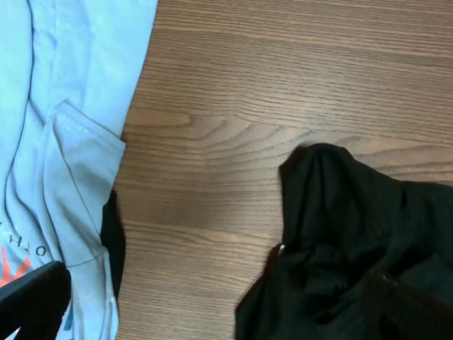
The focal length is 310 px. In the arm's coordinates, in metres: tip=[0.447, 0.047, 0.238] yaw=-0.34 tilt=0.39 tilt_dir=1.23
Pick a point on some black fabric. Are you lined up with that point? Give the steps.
Black fabric: pixel (428, 232)
Going straight down, the gripper lands at: (215, 187)
Offset right in the picture ≈ 0.234 m
Offset up in the picture ≈ -0.046 m
Picture right, in the arm's axes = (cos(yaw), sin(yaw)) = (cos(-0.34), sin(-0.34)) = (0.943, -0.333)
Picture up, in the arm's axes = (-sin(yaw), cos(yaw)) = (0.333, 0.943)
Move = offset right × picture right + offset up × picture up = 0.234 × (0.943, -0.333) + (-0.046) × (0.333, 0.943) = (0.205, -0.121) m
Target = tip + move = (0.447, 0.047) + (0.205, -0.121) = (0.652, -0.074) m
Distance to move = √(0.205² + (-0.121)²) = 0.238 m
Lined up (within 0.02 m)? 0.238 ≥ 0.02, so no
